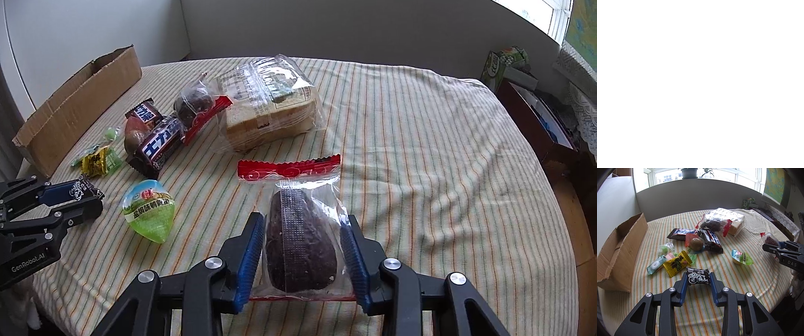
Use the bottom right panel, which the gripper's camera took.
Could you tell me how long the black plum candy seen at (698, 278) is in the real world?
Approximately 3.1cm.
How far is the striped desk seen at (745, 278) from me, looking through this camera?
Approximately 12.2cm.
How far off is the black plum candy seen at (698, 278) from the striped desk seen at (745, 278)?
Approximately 8.9cm.
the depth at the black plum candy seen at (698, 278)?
Approximately 10.4cm.
